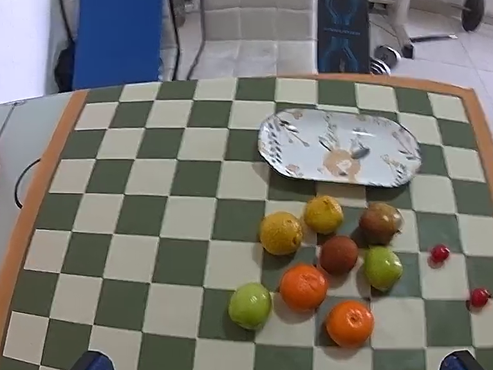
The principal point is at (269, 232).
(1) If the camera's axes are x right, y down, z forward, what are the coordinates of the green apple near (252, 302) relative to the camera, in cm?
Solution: (-2.9, 8.3, 50.9)
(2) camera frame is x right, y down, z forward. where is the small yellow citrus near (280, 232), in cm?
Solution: (0.8, -0.8, 54.6)
